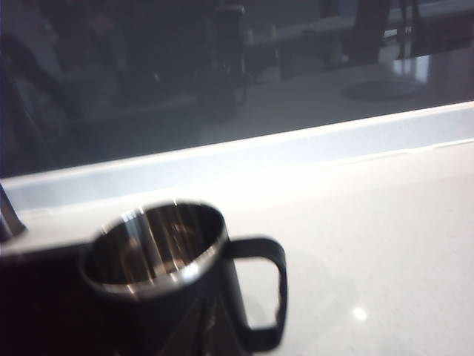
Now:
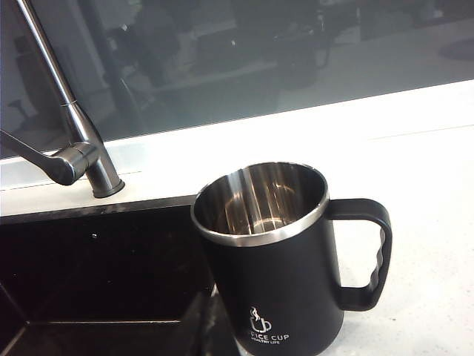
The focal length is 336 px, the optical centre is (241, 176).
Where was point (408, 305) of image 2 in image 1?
[314, 338]
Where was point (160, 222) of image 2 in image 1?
[65, 269]
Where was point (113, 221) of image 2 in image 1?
[9, 271]
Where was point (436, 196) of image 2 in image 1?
[340, 227]
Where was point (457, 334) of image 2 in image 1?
out of view
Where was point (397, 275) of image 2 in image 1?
[304, 307]
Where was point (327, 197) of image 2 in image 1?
[226, 238]
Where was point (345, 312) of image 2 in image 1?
[253, 353]
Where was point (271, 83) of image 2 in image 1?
[188, 120]
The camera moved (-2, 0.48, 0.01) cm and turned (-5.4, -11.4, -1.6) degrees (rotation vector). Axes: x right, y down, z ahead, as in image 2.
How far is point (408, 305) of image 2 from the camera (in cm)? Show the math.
In image 1: (314, 338)
Lens distortion: small
Without the rotation = (314, 338) rotated by (5.4, 11.4, 1.6) degrees = (379, 312)
Parallax in x = 379 - 408 = -29 px
Pixels from centre = 379 - 241 = 138 px
Depth = (focal length · move right - pixels from centre · move ahead) / parallax = (336 · (-2) - 138 · 0.01) / (-29) = (-672 - 1.38) / (-29) = -673.38 / (-29) = 23.2 cm
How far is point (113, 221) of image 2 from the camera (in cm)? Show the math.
In image 1: (9, 271)
Lens distortion: small
Without the rotation = (9, 271) rotated by (5.4, 11.4, 1.6) degrees = (98, 225)
Parallax in x = 98 - 113 = -15 px
Pixels from centre = 98 - 241 = -143 px
Depth = (focal length · move right - pixels from centre · move ahead) / parallax = (336 · (-2) - (-143) · 0.01) / (-15) = (-672 - (-1.43)) / (-15) = -670.57 / (-15) = 44.7 cm
